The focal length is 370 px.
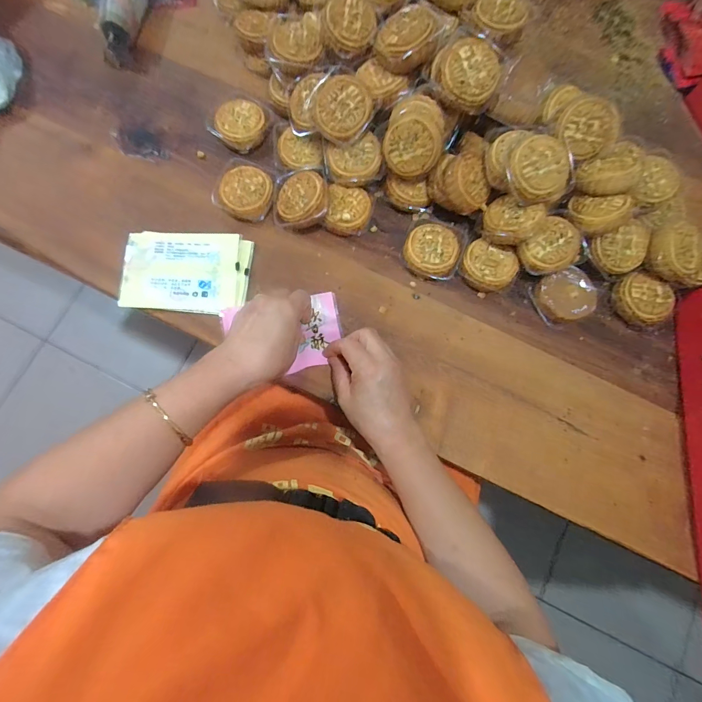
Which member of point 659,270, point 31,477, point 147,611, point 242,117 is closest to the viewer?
point 147,611

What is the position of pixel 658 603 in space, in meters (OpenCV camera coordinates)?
(0.706, 0.579, 0.840)

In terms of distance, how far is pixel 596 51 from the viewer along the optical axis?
562 mm

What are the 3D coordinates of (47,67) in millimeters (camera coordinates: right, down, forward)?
(-431, -402, 520)

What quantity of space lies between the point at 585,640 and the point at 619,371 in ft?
3.02

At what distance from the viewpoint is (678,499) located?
0.43 m

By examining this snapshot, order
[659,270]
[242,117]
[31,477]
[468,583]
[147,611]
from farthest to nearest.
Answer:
[242,117], [659,270], [468,583], [31,477], [147,611]

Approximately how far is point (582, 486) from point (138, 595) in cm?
45.3

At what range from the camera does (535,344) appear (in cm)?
46.6

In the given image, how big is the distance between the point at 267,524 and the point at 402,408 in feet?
0.71

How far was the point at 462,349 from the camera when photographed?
18.16 inches

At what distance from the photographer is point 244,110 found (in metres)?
0.49

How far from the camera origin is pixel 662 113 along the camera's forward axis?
0.54m

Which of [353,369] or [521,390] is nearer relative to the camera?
[353,369]

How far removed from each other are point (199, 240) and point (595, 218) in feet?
1.58

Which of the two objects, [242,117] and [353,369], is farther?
[242,117]

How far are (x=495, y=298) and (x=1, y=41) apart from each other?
76.4cm

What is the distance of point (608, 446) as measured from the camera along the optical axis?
440 millimetres

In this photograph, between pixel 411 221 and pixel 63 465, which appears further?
pixel 411 221

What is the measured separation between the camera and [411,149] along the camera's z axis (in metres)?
0.43

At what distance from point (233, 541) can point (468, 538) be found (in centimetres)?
24.9

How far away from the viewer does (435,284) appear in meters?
0.47

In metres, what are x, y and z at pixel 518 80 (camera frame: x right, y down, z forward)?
(0.221, -0.357, 0.482)
